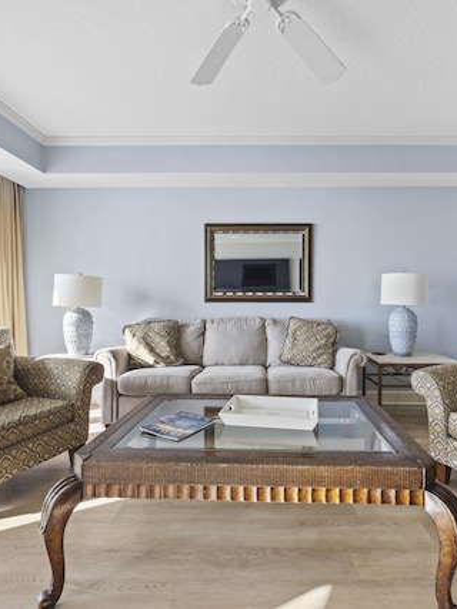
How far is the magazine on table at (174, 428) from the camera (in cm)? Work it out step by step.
Edge pixels: (140, 430), (217, 419)
Actual span ~ 31.8 cm
Span in the image = sqrt((217 - 140)**2 + (430 - 419)**2) = 78 px
Focal length ~ 400 px
Distance = focal length * actual span / span in the image = 400 * 31.8 / 78 = 163.1 cm
